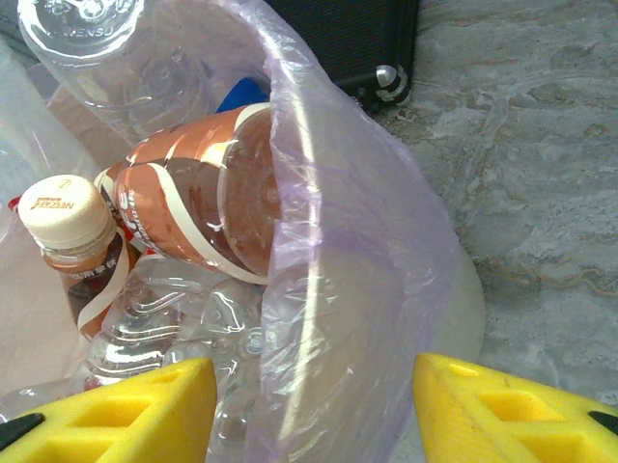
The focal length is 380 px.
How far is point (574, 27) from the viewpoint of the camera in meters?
0.342

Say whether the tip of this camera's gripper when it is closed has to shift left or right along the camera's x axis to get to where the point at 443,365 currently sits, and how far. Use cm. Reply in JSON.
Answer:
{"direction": "right", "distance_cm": 2.8}

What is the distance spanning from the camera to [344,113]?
10.4 cm

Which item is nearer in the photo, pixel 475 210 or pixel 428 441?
pixel 428 441

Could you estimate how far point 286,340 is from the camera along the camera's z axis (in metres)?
0.085

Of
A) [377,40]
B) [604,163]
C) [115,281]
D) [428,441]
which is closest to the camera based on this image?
[428,441]

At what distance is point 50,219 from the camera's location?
156mm

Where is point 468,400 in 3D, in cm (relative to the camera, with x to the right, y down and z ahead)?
(2.8, 3.0, 6.7)

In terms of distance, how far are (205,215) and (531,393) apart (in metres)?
0.090

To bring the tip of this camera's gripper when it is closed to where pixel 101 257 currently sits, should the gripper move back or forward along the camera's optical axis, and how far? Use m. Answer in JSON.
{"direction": "forward", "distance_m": 0.083}

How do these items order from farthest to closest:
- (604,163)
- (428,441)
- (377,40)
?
(377,40)
(604,163)
(428,441)

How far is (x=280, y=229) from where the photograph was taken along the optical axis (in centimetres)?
9.0

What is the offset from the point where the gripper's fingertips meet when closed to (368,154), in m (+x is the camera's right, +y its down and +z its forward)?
(0.015, -0.057, 0.012)

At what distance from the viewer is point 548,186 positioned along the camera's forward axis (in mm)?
327

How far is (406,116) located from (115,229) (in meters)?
0.343

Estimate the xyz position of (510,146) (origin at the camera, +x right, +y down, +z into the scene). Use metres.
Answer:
(0.188, -0.081, 0.353)

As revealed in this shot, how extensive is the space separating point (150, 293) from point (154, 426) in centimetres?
13.7

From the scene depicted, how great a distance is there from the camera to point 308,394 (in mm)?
83

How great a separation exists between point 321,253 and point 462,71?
0.389m

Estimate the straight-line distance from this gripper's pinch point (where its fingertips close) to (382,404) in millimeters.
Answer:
24

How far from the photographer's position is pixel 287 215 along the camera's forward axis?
91 millimetres

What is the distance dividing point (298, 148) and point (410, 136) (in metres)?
0.352

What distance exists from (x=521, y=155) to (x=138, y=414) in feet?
1.220

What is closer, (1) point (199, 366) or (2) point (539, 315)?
(1) point (199, 366)

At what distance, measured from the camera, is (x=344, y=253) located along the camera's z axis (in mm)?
91

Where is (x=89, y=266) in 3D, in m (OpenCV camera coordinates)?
(-0.104, 0.016, 0.176)

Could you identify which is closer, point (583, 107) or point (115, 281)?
point (115, 281)
